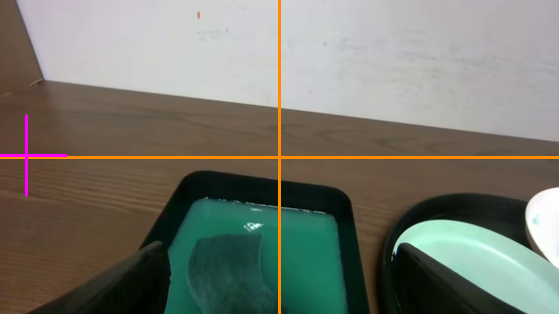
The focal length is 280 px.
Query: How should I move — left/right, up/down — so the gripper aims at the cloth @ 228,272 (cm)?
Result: That's 4.4 cm to the left and 11.7 cm down.
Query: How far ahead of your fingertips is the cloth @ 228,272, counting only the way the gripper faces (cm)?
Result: 9.8 cm in the pointing direction.
